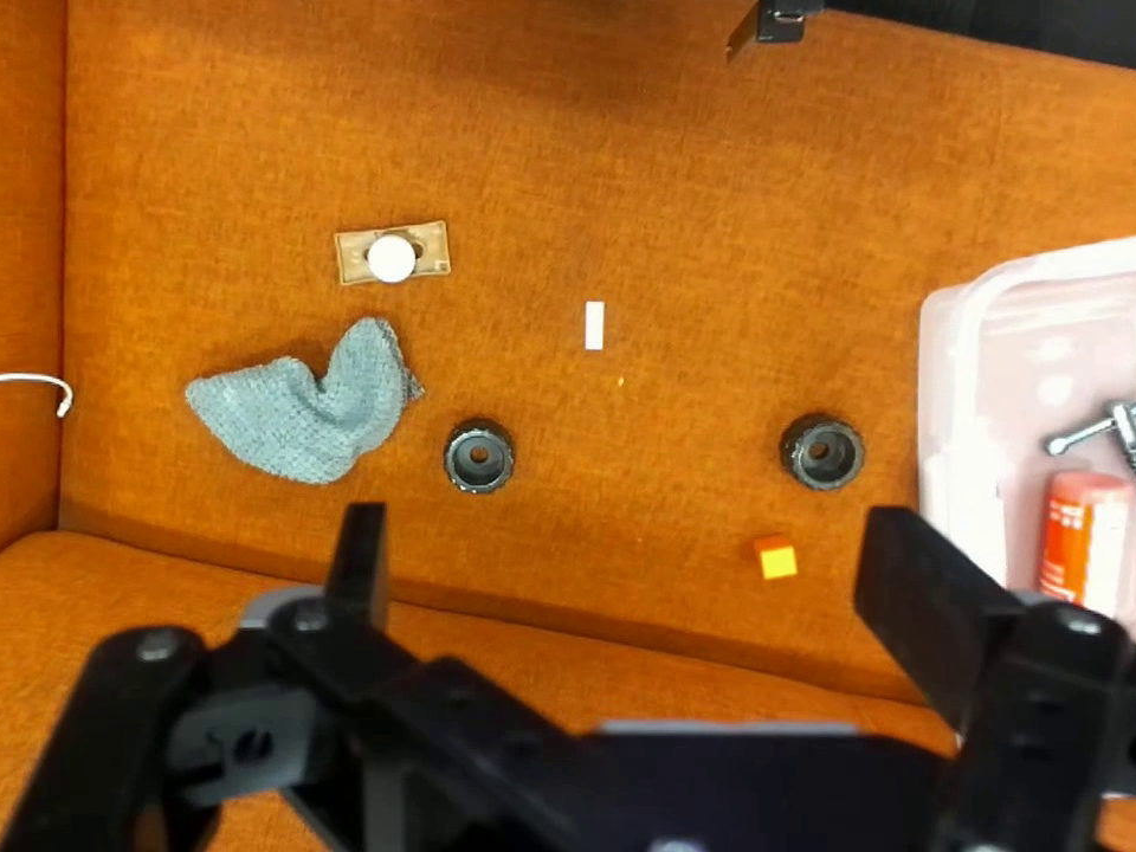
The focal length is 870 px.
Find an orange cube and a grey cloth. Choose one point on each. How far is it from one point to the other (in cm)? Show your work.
Orange cube: pixel (775, 560), depth ≈ 72.4 cm
Grey cloth: pixel (302, 407), depth ≈ 68.7 cm
Difference in the image plane ≈ 40.8 cm
Depth difference = 72.4 - 68.7 = 3.7 cm
Straight-line distance = sqrt(difference in the image plane^2 + depth difference^2) = sqrt(40.8^2 + 3.7^2) = 41.0 cm
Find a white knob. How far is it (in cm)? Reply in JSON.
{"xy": [393, 259], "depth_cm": 70.6}
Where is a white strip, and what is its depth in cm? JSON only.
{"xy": [593, 326], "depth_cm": 71.8}
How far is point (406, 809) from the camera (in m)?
0.099
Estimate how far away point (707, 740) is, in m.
0.096
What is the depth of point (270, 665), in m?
0.111
